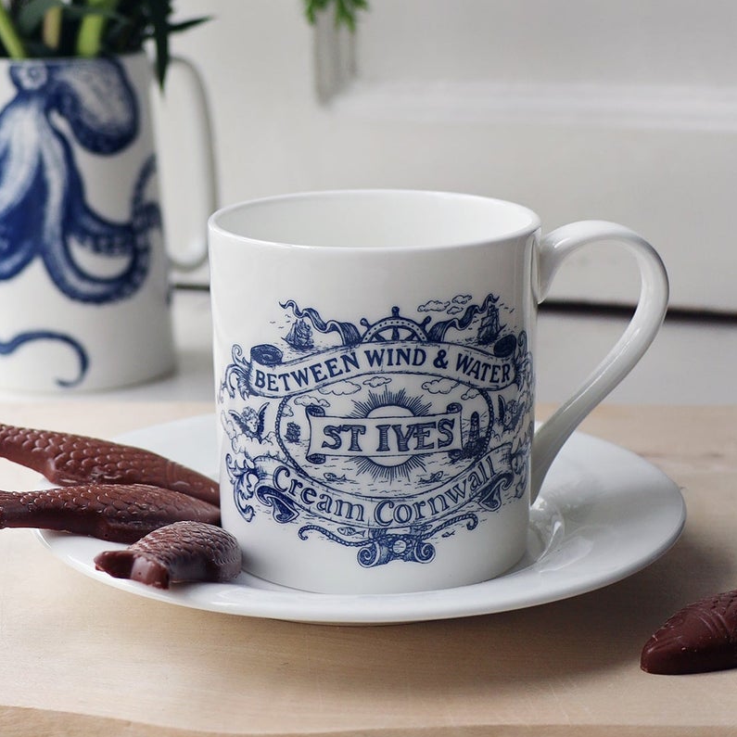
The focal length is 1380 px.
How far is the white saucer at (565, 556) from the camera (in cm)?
40.8
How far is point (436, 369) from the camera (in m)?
0.40
